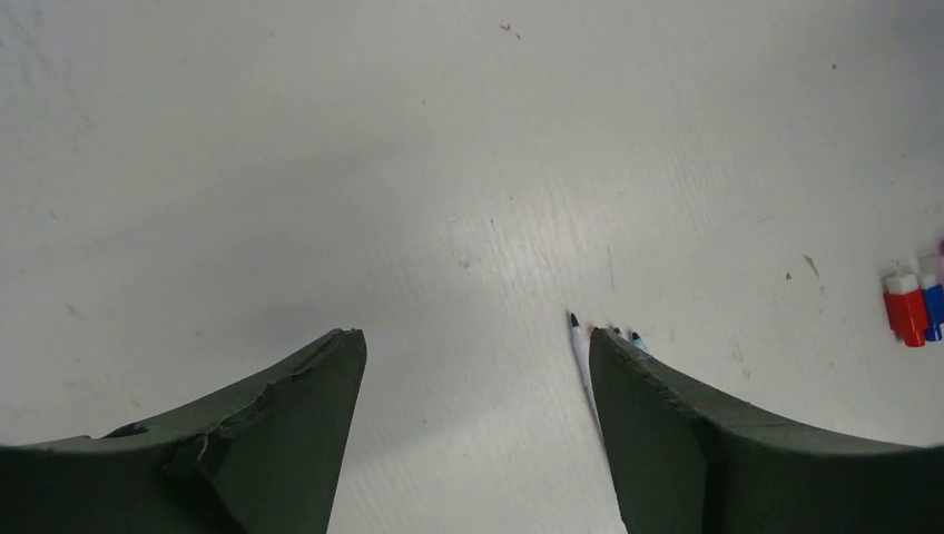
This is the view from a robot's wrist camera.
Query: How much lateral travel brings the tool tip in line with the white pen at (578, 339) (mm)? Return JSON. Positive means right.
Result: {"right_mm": 52}
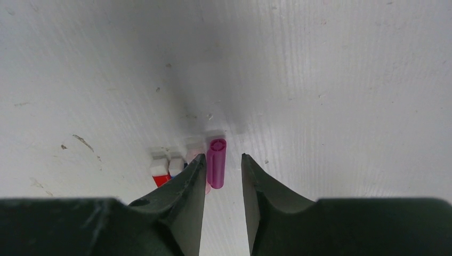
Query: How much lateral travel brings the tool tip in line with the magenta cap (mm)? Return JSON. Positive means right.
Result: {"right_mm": -5}
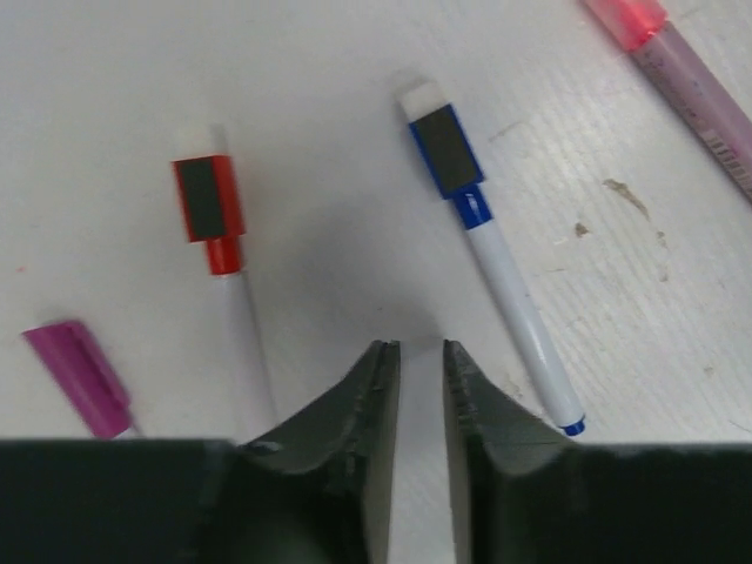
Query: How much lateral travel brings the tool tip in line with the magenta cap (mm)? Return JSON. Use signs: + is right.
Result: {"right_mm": -110}
